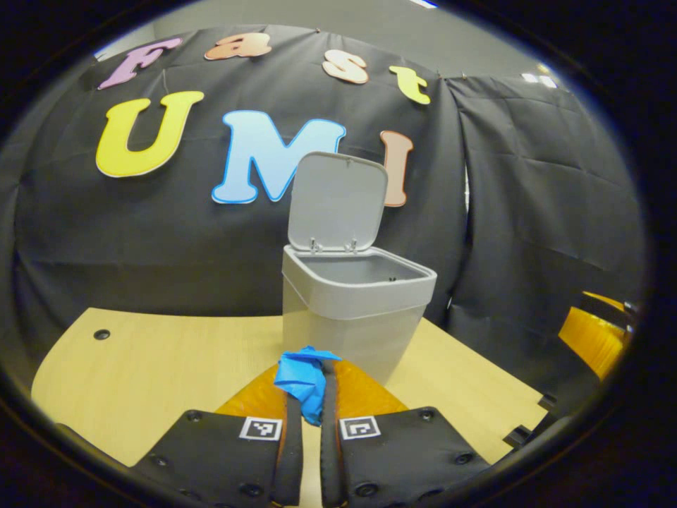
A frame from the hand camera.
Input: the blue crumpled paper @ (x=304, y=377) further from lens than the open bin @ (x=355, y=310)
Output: No
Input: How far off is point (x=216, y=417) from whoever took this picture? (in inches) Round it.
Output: Estimated at 2 in.
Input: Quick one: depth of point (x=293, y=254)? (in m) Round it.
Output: About 0.40 m from the camera.
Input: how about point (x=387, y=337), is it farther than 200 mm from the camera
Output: Yes
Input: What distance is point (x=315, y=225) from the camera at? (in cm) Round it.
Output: Close to 42 cm.
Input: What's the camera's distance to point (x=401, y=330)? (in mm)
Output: Close to 332 mm.
